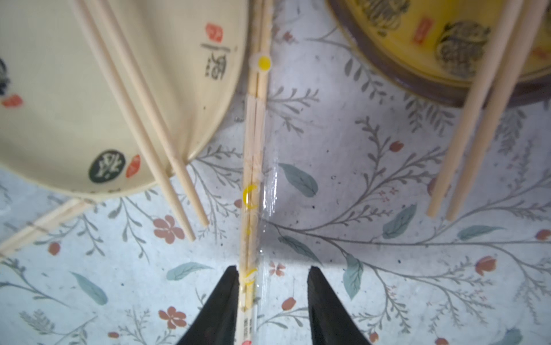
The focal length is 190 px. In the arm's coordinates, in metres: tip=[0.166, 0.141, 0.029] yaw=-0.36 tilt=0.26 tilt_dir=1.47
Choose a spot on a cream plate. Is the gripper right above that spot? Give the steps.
Cream plate: at (67, 143)
Going straight down, the gripper lands at: (276, 251)
Gap right in the picture ≈ -0.109 m
Gap up in the picture ≈ 0.059 m
Picture right, in the arm's axes = (cos(yaw), sin(yaw)) = (cos(-0.36), sin(-0.36)) = (0.936, -0.352)
Picture up, in the arm's axes = (-sin(yaw), cos(yaw)) = (0.352, 0.936)
Move = gap right × picture right + gap up × picture up = -0.109 × (0.936, -0.352) + 0.059 × (0.352, 0.936) = (-0.081, 0.094) m
Goal = tip + move = (0.166, 0.141) + (-0.081, 0.094) = (0.085, 0.235) m
Length of the move = √((-0.081)² + 0.094²) = 0.124 m
Lined up (within 0.02 m)? 0.124 ≥ 0.02, so no
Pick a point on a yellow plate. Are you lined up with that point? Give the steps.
Yellow plate: at (422, 40)
Going straight down, the gripper lands at: (276, 251)
Gap right in the picture ≈ 0.062 m
Gap up in the picture ≈ 0.103 m
Picture right, in the arm's axes = (cos(yaw), sin(yaw)) = (cos(-0.36), sin(-0.36)) = (0.936, -0.352)
Picture up, in the arm's axes = (-sin(yaw), cos(yaw)) = (0.352, 0.936)
Move = gap right × picture right + gap up × picture up = 0.062 × (0.936, -0.352) + 0.103 × (0.352, 0.936) = (0.094, 0.075) m
Goal = tip + move = (0.166, 0.141) + (0.094, 0.075) = (0.260, 0.216) m
Length of the move = √(0.094² + 0.075²) = 0.120 m
Lined up (within 0.02 m)? 0.120 ≥ 0.02, so no
